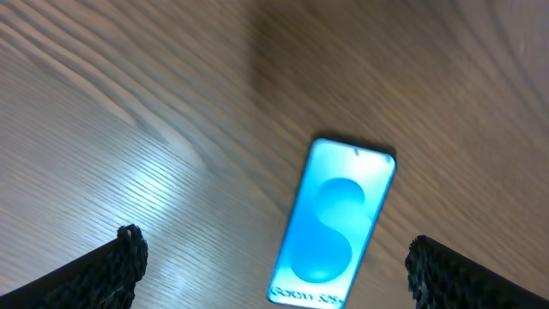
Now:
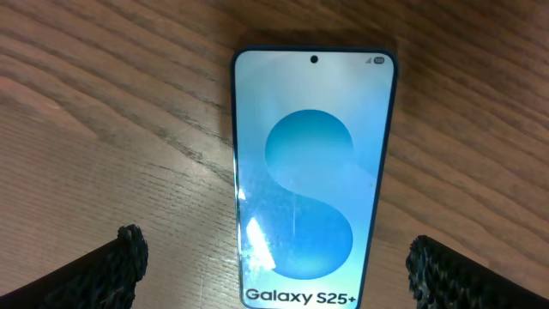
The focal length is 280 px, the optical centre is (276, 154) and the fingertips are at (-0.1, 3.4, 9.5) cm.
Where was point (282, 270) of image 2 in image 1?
[301, 275]
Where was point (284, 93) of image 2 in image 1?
[335, 167]
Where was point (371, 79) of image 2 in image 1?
[382, 169]
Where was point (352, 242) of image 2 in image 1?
[350, 260]
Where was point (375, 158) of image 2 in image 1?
[374, 211]
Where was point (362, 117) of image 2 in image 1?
[373, 187]
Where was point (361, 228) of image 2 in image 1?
[357, 252]
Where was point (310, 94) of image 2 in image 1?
[349, 170]
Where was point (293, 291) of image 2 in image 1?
[304, 291]
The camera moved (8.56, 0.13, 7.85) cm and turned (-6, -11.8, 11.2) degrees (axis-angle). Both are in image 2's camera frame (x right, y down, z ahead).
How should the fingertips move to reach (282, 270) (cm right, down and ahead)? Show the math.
Match in image 1: (301, 275)
Lens distortion: small
With the camera's turn undone = (301, 275) rotated by (6, 11.8, -11.2) degrees = (380, 234)
Parallax in x = 380 − 282 = 98 px
Pixels from centre = 380 − 276 = 104 px
Depth = (focal length × move right − pixels from centre × move ahead) / parallax = (280 × 8.56 − 104 × 7.85) / 98 = (2396.8 − 816.4) / 98 = 1580.4 / 98 = 16.1 cm
Right of the camera = (x − centre x) × depth / focal length = (282 − 276) × 16.1 / 280 = 0.3 cm
Down from the camera = (y − centre y) × depth / focal length = (270 − 154) × 16.1 / 280 = 6.7 cm
Offset = (right, down, depth) − fingertips = (0.3, 6.7, 16.1) − (-0.1, 3.4, 9.5) = (0.4, 3.3, 6.6) cm
Between the fingers? no
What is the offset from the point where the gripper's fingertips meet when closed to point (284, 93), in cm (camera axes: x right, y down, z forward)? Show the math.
Match in image 1: (335, 167)
Lens distortion: small
With the camera's turn undone = (335, 167) rotated by (6, 11.8, -11.2) degrees = (397, 119)
Parallax in x = 397 − 284 = 113 px
Pixels from centre = 397 − 276 = 121 px
Depth = (focal length × move right − pixels from centre × move ahead) / parallax = (280 × 8.56 − 121 × 7.85) / 113 = (2396.8 − 949.85) / 113 = 1446.95 / 113 = 12.8 cm
Right of the camera = (x − centre x) × depth / focal length = (284 − 276) × 12.8 / 280 = 0.4 cm
Down from the camera = (y − centre y) × depth / focal length = (93 − 154) × 12.8 / 280 = -2.8 cm
Offset = (right, down, depth) − fingertips = (0.4, -2.8, 12.8) − (-0.1, 3.4, 9.5) = (0.5, -6.2, 3.3) cm
Between the fingers? no
